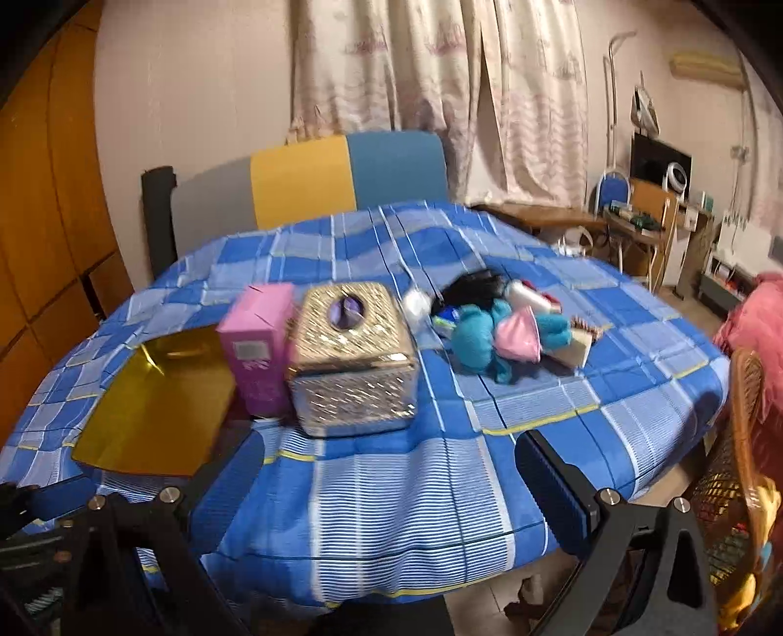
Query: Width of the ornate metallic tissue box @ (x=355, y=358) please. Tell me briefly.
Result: Just about 11.2 cm.
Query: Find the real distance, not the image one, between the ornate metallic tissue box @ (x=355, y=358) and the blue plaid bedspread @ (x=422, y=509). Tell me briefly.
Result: Looks like 14.3 cm.
